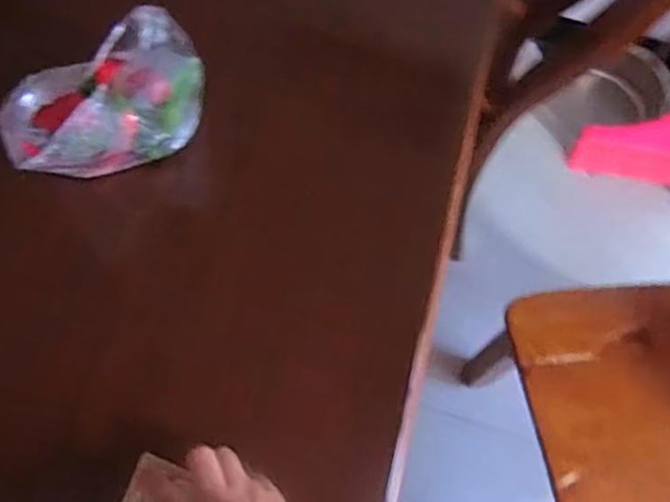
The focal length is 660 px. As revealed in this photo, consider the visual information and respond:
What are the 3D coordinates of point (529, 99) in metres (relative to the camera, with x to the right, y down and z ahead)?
(0.265, -0.211, 0.918)

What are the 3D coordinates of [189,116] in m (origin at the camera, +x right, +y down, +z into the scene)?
(-0.150, -0.138, 0.660)

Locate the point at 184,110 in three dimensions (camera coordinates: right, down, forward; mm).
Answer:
(-155, -145, 659)

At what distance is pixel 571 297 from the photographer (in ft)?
3.100

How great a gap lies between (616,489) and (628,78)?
966mm

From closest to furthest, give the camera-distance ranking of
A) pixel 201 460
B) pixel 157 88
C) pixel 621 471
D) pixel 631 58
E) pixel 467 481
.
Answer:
pixel 201 460
pixel 157 88
pixel 621 471
pixel 467 481
pixel 631 58

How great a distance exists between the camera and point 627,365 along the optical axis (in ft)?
3.053

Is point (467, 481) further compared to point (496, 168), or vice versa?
point (496, 168)

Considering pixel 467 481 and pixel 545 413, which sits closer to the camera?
pixel 545 413

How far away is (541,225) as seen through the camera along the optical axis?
1.514 m

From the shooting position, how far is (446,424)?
131.8cm

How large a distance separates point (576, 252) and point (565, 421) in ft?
2.243

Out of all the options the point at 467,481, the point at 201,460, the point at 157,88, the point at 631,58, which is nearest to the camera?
the point at 201,460

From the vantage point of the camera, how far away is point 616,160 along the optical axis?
1.458 metres

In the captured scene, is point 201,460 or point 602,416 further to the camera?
point 602,416

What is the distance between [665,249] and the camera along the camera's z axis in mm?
1462

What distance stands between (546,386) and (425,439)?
460 mm

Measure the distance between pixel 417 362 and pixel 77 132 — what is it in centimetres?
36.1

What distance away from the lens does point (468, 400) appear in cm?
130.6

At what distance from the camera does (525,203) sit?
150.9 centimetres

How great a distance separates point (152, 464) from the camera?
54.6 cm

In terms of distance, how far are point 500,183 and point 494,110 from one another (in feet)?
1.777

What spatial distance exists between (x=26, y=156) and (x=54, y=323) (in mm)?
224
